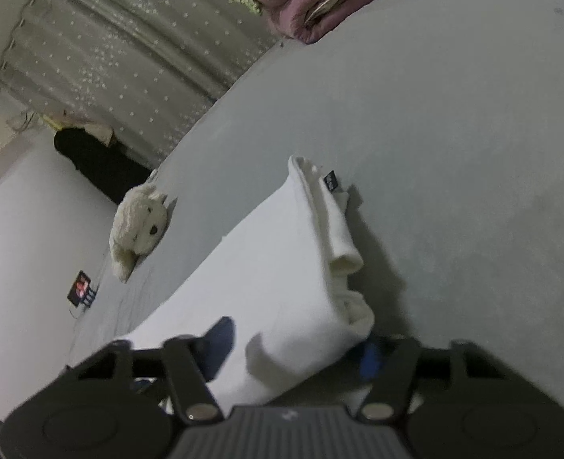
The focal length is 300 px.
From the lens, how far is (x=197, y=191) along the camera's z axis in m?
0.571

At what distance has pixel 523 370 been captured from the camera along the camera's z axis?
75 mm

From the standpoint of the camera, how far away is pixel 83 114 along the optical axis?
2.274 m

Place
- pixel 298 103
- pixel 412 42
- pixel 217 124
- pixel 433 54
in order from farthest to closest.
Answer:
pixel 217 124, pixel 298 103, pixel 412 42, pixel 433 54

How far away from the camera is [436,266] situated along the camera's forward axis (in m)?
0.133

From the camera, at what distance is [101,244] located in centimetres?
218.9

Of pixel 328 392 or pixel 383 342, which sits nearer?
pixel 383 342

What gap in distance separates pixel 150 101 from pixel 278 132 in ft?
8.091

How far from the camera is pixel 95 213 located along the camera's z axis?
2.323 meters

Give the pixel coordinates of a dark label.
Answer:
[332, 181]

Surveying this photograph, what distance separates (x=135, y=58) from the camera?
6.639 ft

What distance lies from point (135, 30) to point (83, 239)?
5.958 feet

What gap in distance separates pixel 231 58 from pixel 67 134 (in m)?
1.720

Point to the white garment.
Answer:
[267, 283]

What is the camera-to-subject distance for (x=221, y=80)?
2256 mm

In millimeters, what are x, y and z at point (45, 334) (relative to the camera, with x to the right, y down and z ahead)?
(-1540, 637, 1343)

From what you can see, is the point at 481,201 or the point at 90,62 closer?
the point at 481,201

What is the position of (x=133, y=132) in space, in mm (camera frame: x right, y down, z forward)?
(-1431, -961, 2475)

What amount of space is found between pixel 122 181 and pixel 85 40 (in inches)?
59.11
